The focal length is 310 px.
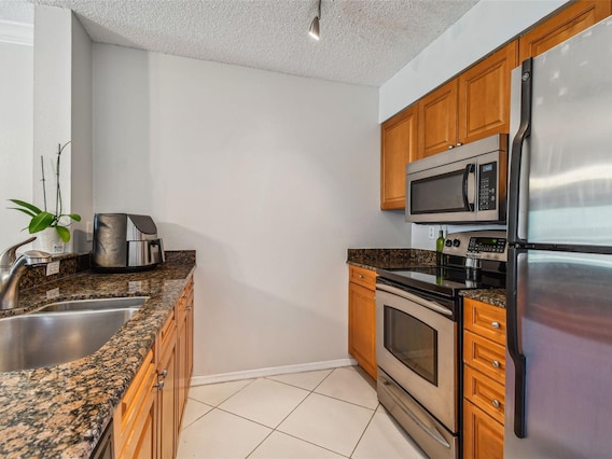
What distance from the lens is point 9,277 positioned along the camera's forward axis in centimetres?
114

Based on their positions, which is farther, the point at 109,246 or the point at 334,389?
the point at 334,389

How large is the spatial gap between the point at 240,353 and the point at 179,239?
101cm

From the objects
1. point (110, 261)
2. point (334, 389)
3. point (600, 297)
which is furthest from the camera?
point (334, 389)

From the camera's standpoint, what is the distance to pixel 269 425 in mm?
1906

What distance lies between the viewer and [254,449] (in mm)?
1693

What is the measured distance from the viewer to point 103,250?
1.95 meters

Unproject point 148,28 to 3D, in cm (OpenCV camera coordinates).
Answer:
(-100, -128, 204)

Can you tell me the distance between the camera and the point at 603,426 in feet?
2.70

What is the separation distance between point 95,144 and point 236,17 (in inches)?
50.7

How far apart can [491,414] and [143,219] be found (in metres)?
2.17

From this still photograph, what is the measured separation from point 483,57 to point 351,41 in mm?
844

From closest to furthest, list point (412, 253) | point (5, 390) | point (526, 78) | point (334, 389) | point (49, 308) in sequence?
point (5, 390)
point (526, 78)
point (49, 308)
point (334, 389)
point (412, 253)

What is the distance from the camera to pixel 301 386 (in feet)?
7.77

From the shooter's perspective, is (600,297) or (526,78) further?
(526,78)

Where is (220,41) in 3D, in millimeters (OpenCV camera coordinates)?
(-578, -1275, 2153)

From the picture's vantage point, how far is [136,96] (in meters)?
2.29

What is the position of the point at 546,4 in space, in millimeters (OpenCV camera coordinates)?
(1078, -1003, 1370)

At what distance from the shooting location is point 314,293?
263 cm

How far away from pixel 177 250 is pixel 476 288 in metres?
1.98

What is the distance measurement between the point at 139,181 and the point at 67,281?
87 cm

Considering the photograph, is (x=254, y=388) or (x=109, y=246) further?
(x=254, y=388)

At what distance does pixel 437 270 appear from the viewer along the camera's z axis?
2060mm
